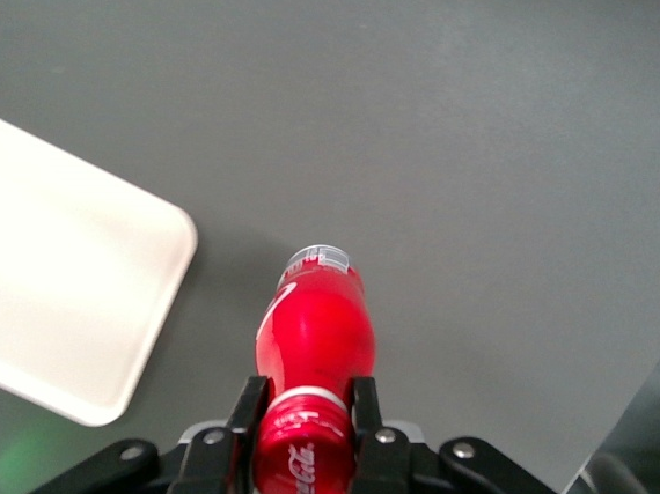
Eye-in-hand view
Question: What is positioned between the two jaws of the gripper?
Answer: A red Coca-Cola bottle is between the gripper's jaws.

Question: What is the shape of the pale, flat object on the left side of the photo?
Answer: Rectangular with rounded corners

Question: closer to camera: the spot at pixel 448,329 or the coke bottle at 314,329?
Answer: The coke bottle at 314,329.

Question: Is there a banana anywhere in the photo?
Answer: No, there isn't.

